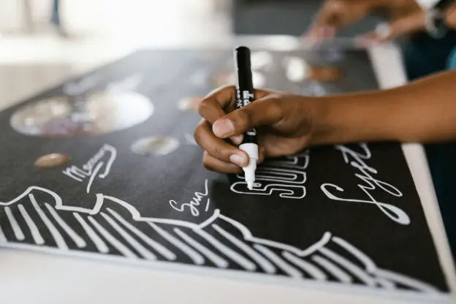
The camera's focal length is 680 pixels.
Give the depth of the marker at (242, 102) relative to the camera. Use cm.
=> About 62.3 centimetres from the camera.
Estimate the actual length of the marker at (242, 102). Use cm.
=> around 13.2 centimetres
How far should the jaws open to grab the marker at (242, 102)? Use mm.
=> Somewhere near 15 millimetres.
